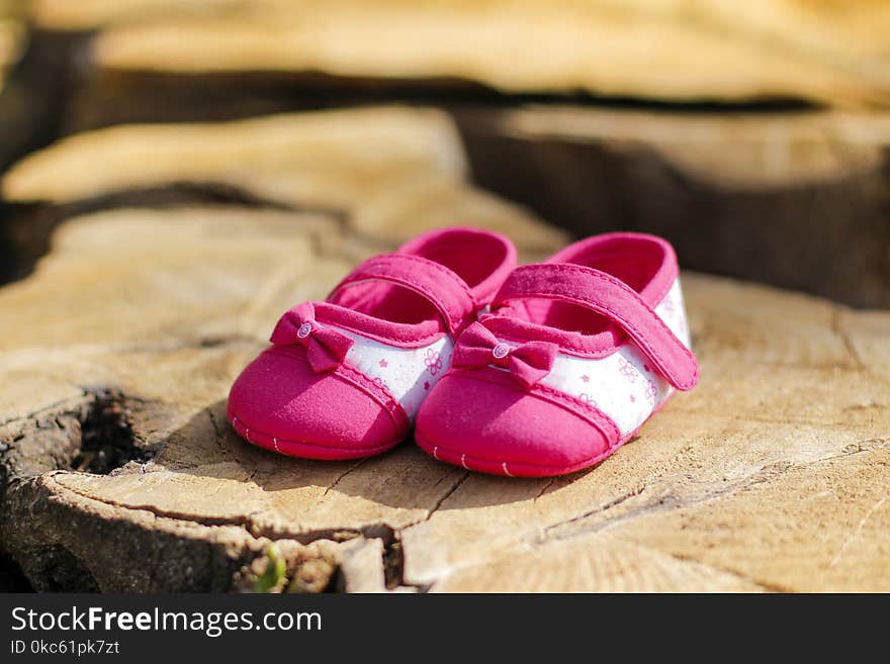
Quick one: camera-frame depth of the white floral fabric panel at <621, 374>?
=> 45.0 centimetres.
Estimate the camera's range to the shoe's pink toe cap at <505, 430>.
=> 42.9 centimetres.
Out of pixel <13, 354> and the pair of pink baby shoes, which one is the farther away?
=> Pixel <13, 354>.
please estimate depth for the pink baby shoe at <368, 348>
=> 45.4 centimetres.
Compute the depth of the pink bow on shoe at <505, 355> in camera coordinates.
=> 43.9 centimetres.
